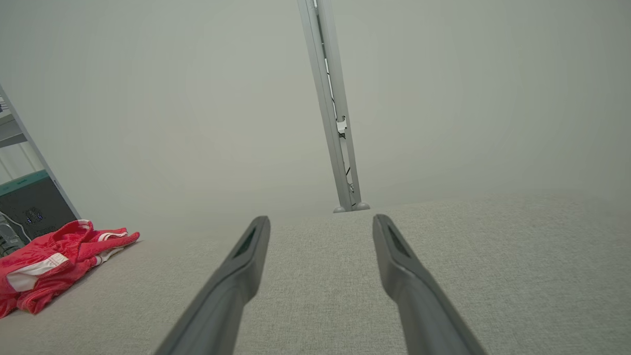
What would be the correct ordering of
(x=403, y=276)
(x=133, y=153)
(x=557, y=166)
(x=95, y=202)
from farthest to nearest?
(x=95, y=202), (x=133, y=153), (x=557, y=166), (x=403, y=276)

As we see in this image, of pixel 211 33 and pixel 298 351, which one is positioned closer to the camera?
pixel 298 351

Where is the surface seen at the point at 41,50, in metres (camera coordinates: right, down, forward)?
(-0.790, -0.370, 0.728)

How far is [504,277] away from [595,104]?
642 millimetres

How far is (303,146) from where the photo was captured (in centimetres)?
73.2

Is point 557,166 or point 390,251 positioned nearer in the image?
point 390,251

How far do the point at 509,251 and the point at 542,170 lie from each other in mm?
540

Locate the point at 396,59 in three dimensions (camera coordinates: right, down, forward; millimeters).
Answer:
(192, -279, 631)

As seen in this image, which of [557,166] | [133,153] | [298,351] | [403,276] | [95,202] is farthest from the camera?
[95,202]

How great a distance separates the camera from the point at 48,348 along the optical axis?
28.2 cm

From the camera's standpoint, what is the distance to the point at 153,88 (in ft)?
2.39

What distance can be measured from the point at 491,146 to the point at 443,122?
0.466 ft

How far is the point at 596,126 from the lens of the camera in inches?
23.67

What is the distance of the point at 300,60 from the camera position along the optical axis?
2.156 ft

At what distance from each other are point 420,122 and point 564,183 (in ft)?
1.41

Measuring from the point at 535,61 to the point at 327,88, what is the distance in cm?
48.1

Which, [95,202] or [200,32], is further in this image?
[95,202]

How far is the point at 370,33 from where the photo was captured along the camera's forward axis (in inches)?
24.46

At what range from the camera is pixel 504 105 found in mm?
624

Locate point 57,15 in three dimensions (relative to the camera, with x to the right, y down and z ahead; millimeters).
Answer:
(-698, -441, 688)

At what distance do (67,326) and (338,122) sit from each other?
659 millimetres

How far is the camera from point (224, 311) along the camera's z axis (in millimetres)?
64

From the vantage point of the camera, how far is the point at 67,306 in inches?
14.23
